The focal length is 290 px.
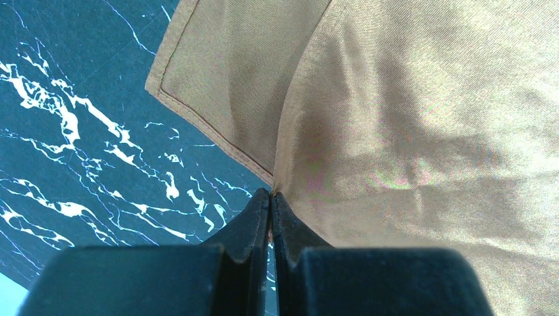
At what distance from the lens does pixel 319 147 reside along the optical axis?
0.148 meters

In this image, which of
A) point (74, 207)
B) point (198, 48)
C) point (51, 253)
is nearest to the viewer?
point (198, 48)

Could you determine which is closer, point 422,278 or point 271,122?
point 422,278

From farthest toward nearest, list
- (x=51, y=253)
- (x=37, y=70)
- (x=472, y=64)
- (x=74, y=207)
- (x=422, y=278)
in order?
(x=51, y=253), (x=74, y=207), (x=37, y=70), (x=472, y=64), (x=422, y=278)

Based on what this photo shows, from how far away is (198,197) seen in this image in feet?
0.620

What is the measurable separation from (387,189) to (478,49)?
74 millimetres

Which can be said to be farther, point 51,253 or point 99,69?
point 51,253

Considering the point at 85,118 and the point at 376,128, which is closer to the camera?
the point at 376,128

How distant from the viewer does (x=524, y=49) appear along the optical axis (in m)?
0.110

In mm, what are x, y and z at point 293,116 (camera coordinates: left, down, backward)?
(-9, -22, -143)

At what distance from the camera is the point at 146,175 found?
0.624 feet

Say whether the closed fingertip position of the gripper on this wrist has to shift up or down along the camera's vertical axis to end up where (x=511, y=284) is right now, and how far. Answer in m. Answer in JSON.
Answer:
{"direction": "down", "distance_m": 0.052}

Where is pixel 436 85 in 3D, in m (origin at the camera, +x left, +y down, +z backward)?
(-0.070, -0.033, -0.123)

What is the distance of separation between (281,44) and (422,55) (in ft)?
0.201

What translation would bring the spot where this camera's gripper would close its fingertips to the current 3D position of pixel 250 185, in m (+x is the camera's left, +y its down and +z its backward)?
(0.012, -0.002, -0.025)

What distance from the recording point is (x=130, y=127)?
174mm

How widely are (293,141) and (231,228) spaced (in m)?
0.070

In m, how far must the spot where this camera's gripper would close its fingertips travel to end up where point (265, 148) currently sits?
0.027

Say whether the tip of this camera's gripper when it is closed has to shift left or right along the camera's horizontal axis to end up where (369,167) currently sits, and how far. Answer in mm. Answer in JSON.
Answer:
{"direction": "right", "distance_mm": 52}

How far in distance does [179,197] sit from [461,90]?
0.171 m

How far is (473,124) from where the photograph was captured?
127 mm

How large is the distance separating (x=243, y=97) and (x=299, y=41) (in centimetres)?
3.9

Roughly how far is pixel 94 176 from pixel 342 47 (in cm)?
18.7

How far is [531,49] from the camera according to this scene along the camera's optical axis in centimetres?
10.9

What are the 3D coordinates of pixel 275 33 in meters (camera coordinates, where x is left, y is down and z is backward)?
(0.000, -0.058, -0.129)

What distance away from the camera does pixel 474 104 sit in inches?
4.84

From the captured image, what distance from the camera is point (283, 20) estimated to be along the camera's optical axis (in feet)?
0.413
